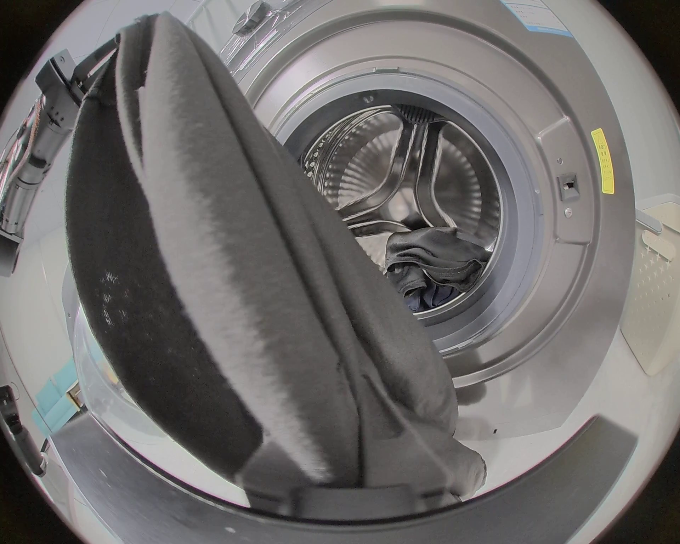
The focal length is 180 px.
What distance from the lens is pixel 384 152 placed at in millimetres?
376

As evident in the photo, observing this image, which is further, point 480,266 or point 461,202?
point 461,202

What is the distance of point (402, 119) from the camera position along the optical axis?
330 mm

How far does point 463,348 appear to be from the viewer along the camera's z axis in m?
0.181

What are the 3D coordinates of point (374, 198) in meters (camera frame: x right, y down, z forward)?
(0.081, -0.180, 0.427)

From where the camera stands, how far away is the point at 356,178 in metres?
0.436

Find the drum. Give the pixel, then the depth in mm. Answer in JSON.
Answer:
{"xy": [401, 202], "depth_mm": 392}

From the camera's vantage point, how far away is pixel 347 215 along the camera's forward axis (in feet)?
1.585

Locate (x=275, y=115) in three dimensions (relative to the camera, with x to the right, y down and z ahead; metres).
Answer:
(-0.074, -0.177, 0.163)

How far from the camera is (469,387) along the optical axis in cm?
19.3

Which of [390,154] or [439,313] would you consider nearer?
[439,313]

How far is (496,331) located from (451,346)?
0.054m

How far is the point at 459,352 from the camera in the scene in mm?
185

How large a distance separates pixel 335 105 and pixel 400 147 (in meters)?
0.282

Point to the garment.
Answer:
(233, 283)

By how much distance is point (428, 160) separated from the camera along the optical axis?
338 millimetres

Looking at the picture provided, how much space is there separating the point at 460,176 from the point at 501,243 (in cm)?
26.2

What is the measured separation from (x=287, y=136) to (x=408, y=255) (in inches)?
9.28

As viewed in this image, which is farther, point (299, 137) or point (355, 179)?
point (355, 179)
